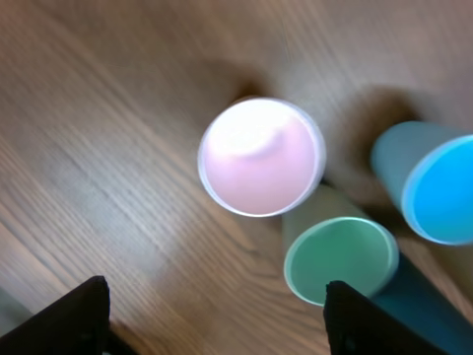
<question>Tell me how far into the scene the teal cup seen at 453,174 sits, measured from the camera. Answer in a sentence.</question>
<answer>The camera depth at the teal cup seen at 453,174 is 22.9 cm.</answer>
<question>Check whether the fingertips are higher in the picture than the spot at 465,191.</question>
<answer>No.</answer>
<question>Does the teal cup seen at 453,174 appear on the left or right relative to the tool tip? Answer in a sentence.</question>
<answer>For alignment with the teal cup seen at 453,174, the direction of travel is right.</answer>
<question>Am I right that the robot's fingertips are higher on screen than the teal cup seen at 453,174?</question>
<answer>No.</answer>
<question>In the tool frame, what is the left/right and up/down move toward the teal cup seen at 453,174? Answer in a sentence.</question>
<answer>To line the gripper up with the teal cup seen at 453,174 in its own frame, it should move 16.9 cm to the right and 2.6 cm down.</answer>
